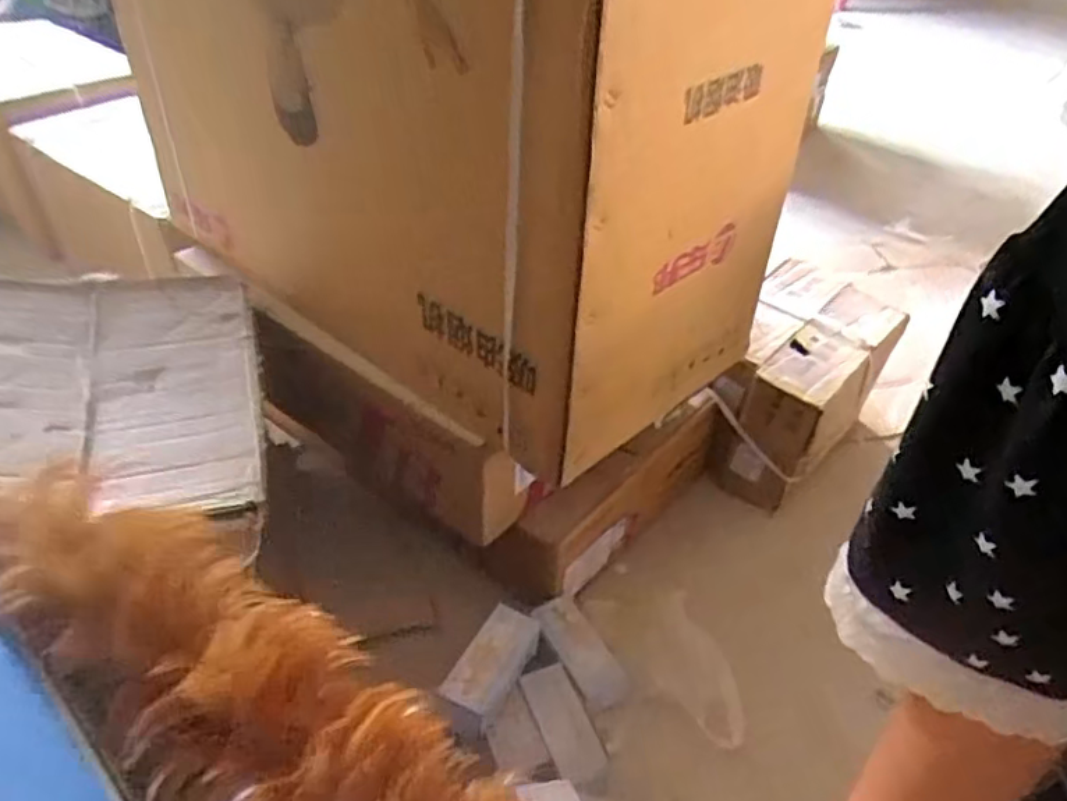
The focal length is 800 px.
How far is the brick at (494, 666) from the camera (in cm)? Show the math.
Edges: (525, 614), (460, 707)
Physical size ≈ 16.9 cm
Size in the image = √((525 − 460)² + (707 − 614)²) = 113 px
Depth = focal length × physical size ÷ size in the image = 800 × 16.9 ÷ 113 = 119.6 cm
